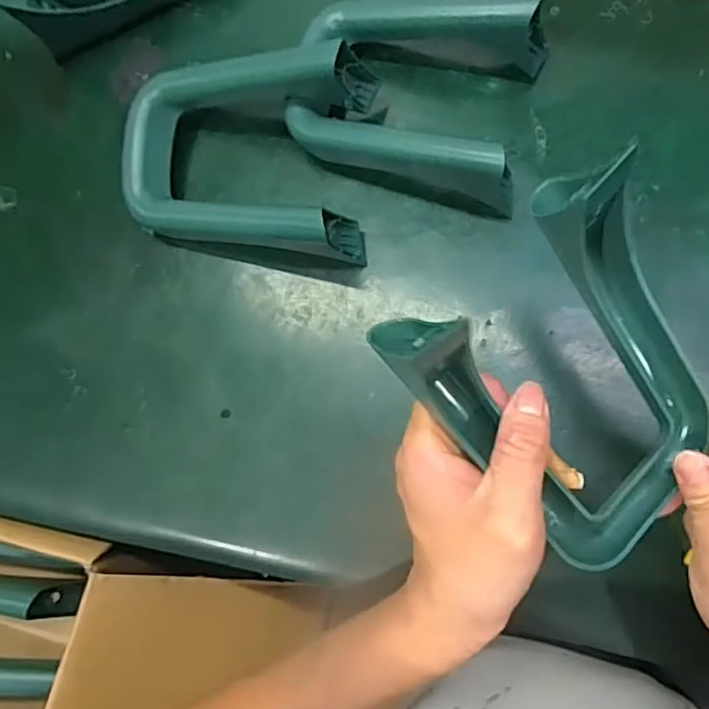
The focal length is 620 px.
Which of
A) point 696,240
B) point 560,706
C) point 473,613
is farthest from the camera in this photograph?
point 696,240

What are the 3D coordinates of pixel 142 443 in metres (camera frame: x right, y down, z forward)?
(-0.134, 0.060, 0.440)

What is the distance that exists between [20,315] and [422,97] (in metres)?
0.315

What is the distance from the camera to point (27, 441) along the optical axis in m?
0.458

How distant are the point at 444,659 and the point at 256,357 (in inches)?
9.36

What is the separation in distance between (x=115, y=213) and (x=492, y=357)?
0.919ft

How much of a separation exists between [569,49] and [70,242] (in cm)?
37.3

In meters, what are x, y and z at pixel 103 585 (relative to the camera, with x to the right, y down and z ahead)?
(-0.157, 0.151, 0.436)

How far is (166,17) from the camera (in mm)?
491

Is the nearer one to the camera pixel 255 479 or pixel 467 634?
pixel 467 634

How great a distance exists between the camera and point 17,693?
52.4 cm

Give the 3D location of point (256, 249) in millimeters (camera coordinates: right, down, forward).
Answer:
(-62, -71, 445)

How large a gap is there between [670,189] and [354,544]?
320 millimetres

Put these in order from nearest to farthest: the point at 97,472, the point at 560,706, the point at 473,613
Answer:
the point at 473,613, the point at 560,706, the point at 97,472

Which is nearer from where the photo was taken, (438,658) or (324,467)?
(438,658)

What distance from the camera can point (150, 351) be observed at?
45.0 cm

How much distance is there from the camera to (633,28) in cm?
41.7

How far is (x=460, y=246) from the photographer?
417 millimetres

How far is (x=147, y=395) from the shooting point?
446mm

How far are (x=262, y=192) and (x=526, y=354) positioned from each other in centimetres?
21.6

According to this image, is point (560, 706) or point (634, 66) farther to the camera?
point (634, 66)

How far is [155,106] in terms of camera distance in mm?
443

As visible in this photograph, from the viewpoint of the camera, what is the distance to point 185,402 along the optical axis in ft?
1.442
